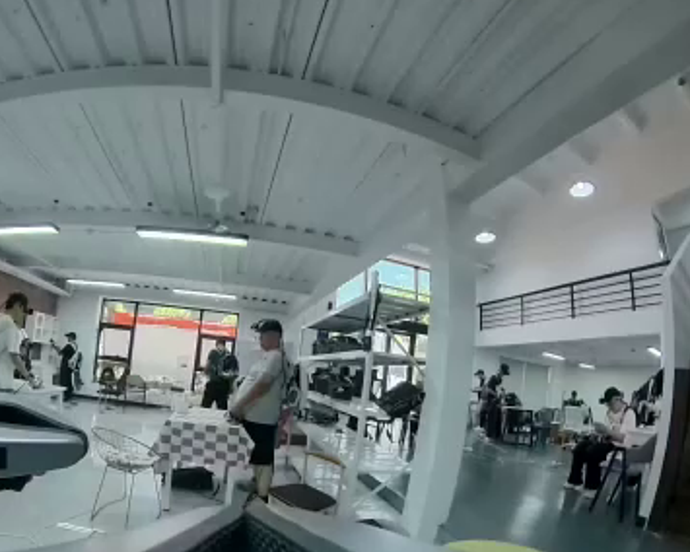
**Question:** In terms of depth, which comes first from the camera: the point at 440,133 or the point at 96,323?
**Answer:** point at 440,133

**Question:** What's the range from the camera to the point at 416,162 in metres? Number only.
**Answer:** 2.34

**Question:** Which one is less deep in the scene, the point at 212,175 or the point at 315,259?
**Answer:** point at 212,175

